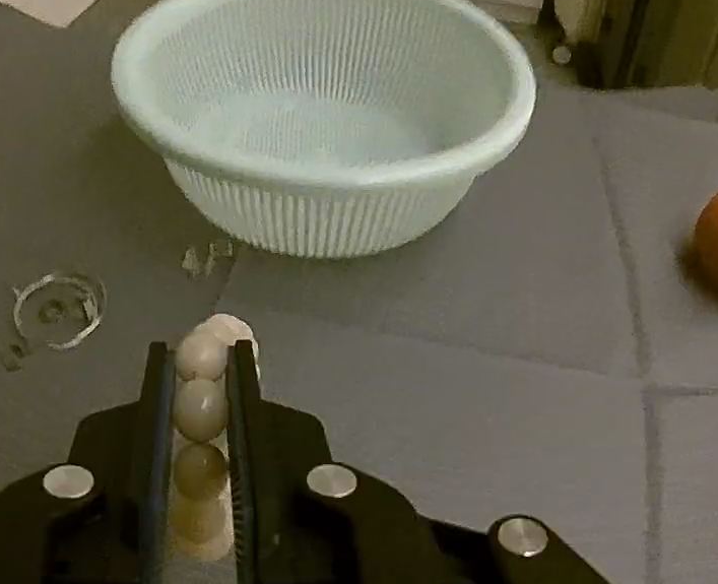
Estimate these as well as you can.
Q1. depth from camera for the pale green basket at (x=141, y=105)
A1. About 24.0 centimetres

